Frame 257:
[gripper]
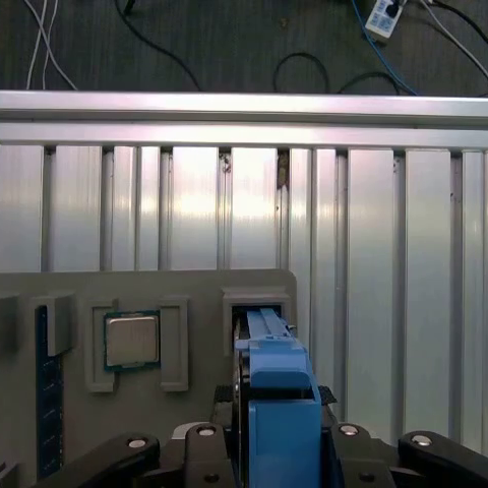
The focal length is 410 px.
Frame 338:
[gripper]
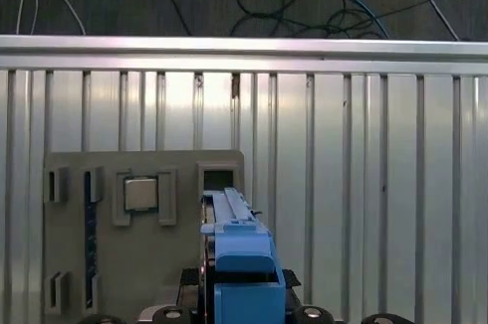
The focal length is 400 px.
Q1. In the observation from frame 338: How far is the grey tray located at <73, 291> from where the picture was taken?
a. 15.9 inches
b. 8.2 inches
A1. a

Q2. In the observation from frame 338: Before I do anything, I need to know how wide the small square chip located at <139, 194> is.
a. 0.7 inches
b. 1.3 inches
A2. b

